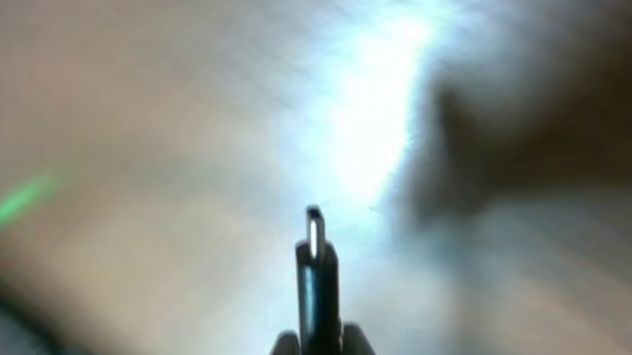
Estimate the distance between the camera and the surface at (x=136, y=188). A rough figure will do.
The depth is 15 cm.
What distance is the surface at (x=205, y=235) from the camera at? A rough figure will do.
About 15 cm from the camera.
Which one is deeper in the image, the surface at (x=460, y=239) or the surface at (x=98, y=158)?
The surface at (x=98, y=158), it's more distant.
how far between the surface at (x=205, y=235) and the surface at (x=460, y=239)
A rough figure will do.
It's about 8 cm.
I need the actual distance from the surface at (x=133, y=179) to the surface at (x=609, y=62), not the on-screen one. A rough figure will do.
~13 cm
What's the depth of the surface at (x=609, y=62) in this frame? A rough figure will do.
I'd say 7 cm.
How far does the camera sit from the surface at (x=221, y=86)? A rough figure will do.
Depth: 11 cm.
Straight-line distance, the surface at (x=136, y=188) to the surface at (x=221, y=86)? A rough figure will do.
I get 6 cm.
